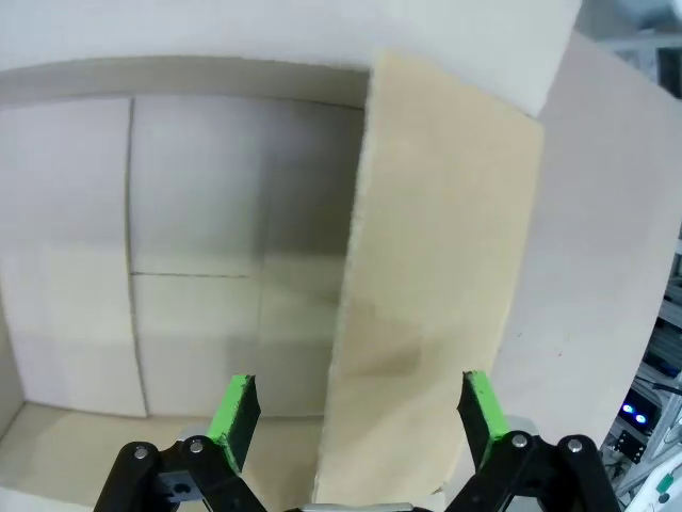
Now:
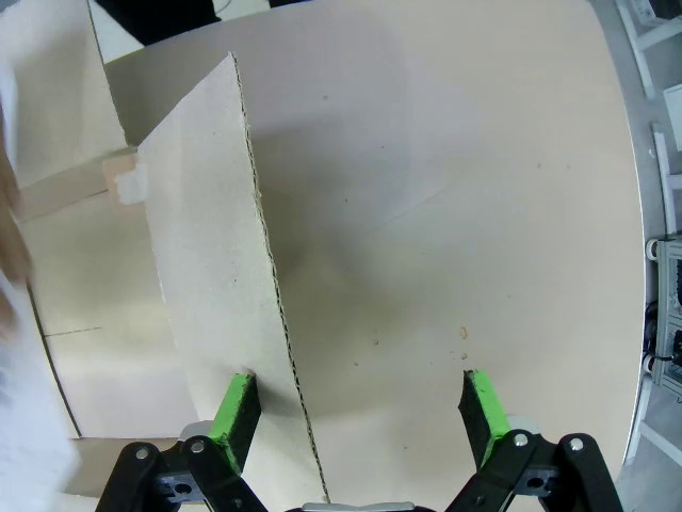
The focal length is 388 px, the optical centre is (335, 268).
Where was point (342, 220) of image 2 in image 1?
[561, 205]
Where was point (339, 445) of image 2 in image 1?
hidden
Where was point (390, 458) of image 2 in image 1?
hidden
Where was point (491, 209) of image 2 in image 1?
[641, 232]
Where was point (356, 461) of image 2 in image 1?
hidden
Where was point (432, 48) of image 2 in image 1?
[642, 88]
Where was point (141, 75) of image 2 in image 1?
out of view
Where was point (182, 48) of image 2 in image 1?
out of view
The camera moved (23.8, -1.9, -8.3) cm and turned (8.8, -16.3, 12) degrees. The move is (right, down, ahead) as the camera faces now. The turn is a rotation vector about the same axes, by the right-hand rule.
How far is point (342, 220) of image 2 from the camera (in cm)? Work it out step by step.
In image 1: (561, 205)
Lens distortion: too large to triangulate
Depth ≈ 30.6 cm
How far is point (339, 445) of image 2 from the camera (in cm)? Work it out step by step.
In image 1: hidden, so can't triangulate
Depth ≈ 33.2 cm
